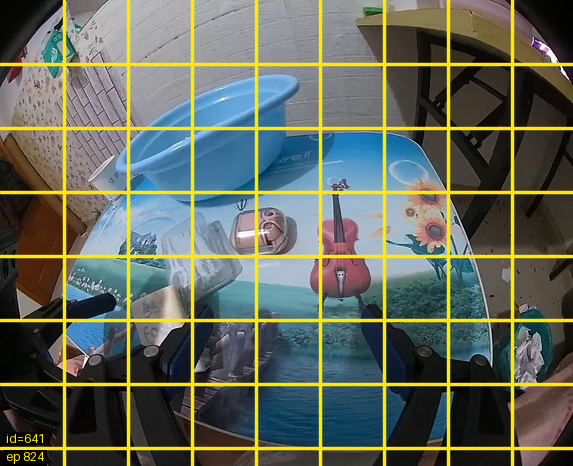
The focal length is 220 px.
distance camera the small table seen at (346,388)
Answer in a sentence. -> The estimated depth of the small table seen at (346,388) from the camera is 0.115 meters.
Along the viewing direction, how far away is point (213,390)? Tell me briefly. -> The distance between the lens and point (213,390) is 0.128 meters.
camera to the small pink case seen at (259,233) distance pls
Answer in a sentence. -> Relative to the camera, the small pink case seen at (259,233) sits at a depth of 0.171 meters.
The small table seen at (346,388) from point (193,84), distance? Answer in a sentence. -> The 3D distance between the small table seen at (346,388) and point (193,84) comes to 0.913 meters.
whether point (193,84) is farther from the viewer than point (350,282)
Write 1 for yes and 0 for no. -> 1
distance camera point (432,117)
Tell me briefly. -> Point (432,117) appears at a camera distance of 0.565 meters.
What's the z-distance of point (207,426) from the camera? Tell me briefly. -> Point (207,426) is at a depth of 0.111 meters.
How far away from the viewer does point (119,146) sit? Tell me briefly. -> The camera sees point (119,146) at a depth of 0.832 meters.
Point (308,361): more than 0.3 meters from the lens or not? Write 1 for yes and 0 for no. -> 0
